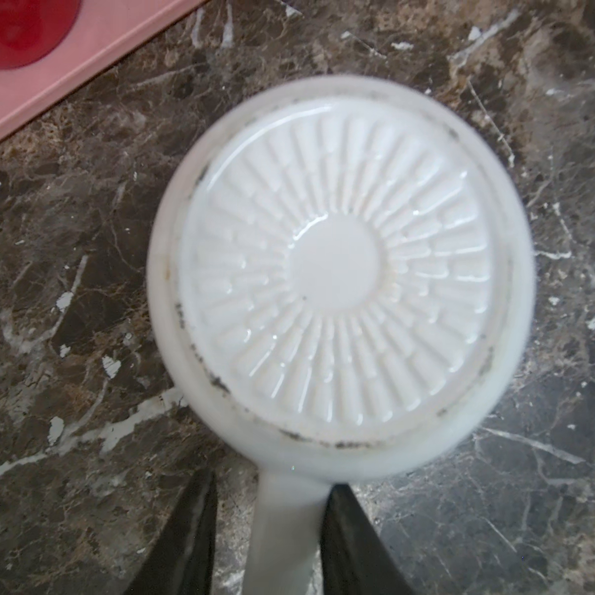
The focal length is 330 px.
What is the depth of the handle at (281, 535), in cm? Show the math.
Actual size ≈ 1.6 cm
Edge pixels: (251, 531), (318, 541)
Size in the image = √((318 − 251)² + (541 − 531)²) = 68 px
Depth = focal length × actual size ÷ size in the image = 330 × 1.6 ÷ 68 = 7.8 cm
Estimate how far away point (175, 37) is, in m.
0.176
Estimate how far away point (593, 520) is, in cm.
14.4
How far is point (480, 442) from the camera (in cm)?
15.0
